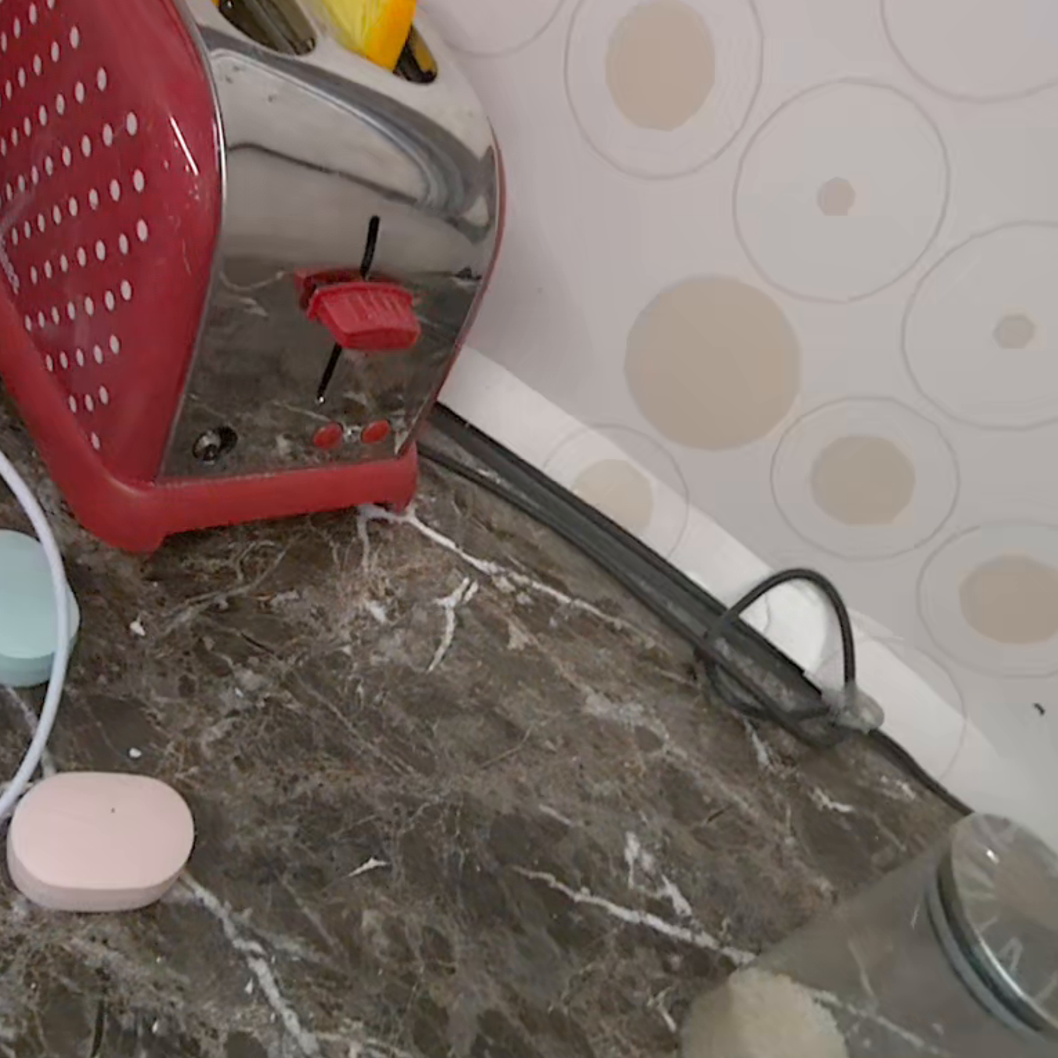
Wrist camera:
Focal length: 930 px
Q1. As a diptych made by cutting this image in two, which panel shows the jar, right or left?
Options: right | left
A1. right

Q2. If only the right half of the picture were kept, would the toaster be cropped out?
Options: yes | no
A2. yes

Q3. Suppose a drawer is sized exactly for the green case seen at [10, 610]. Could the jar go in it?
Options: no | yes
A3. no

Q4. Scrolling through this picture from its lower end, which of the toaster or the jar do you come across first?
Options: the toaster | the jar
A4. the jar

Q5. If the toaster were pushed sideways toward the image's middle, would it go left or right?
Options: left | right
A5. right

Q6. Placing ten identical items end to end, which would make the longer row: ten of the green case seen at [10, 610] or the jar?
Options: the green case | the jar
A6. the jar

